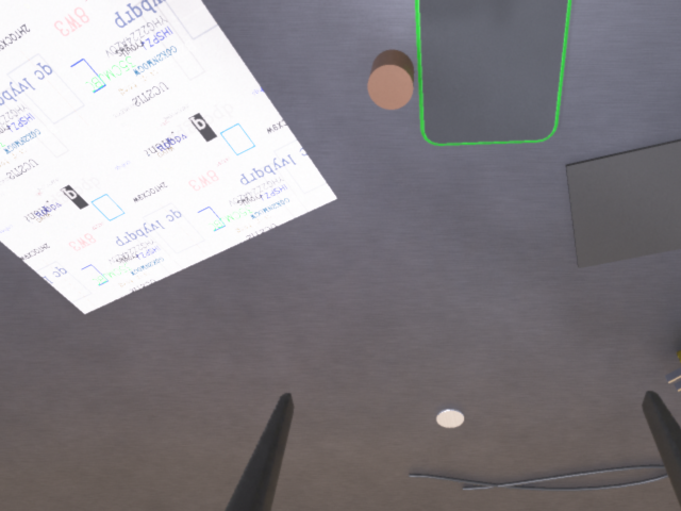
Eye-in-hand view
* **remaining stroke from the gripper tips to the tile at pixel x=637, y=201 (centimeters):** 19.0
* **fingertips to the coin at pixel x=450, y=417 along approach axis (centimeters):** 19.2
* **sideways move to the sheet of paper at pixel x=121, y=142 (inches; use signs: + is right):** -7.1
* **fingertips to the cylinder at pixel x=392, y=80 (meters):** 0.173
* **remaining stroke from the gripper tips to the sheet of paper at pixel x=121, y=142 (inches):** 7.7
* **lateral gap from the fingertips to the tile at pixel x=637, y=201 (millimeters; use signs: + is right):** 116
